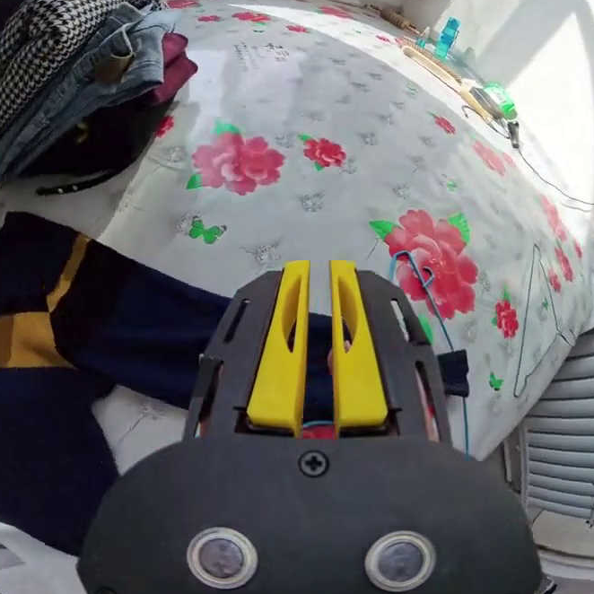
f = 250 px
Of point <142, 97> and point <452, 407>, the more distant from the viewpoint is point <452, 407>.
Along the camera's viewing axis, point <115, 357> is 235 mm out.
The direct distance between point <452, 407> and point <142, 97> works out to 599 mm.
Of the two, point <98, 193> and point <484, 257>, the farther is point <484, 257>.
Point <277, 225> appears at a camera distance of 332 mm.
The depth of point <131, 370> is 237 mm.
